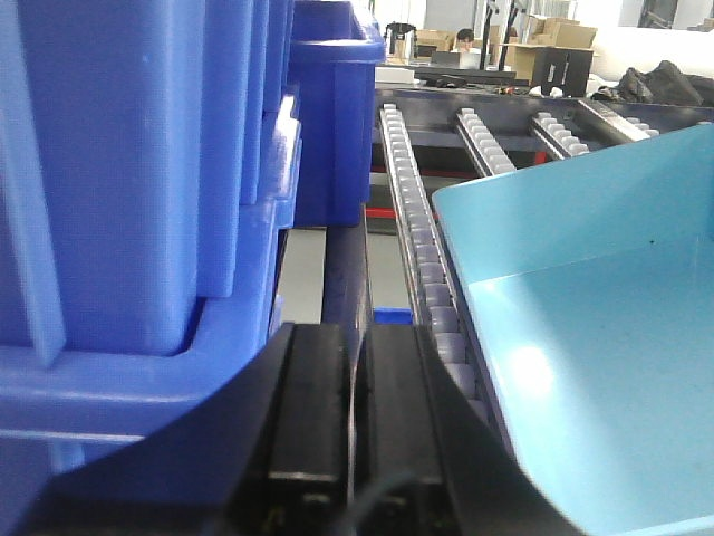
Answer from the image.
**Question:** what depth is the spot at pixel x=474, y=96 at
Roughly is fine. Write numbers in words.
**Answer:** one hundred two centimetres

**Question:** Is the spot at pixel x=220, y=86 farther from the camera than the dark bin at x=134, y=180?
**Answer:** yep

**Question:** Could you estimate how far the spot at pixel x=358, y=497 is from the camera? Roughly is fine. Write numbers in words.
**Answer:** seven centimetres

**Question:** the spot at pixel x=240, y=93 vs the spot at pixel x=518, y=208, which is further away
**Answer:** the spot at pixel x=518, y=208

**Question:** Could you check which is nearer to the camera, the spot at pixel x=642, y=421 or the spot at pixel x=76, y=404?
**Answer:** the spot at pixel x=76, y=404

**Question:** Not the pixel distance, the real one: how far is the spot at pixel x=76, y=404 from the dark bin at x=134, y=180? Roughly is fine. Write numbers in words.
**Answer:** seven centimetres

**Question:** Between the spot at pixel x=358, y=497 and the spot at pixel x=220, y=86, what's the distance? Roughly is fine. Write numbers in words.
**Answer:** fifteen centimetres

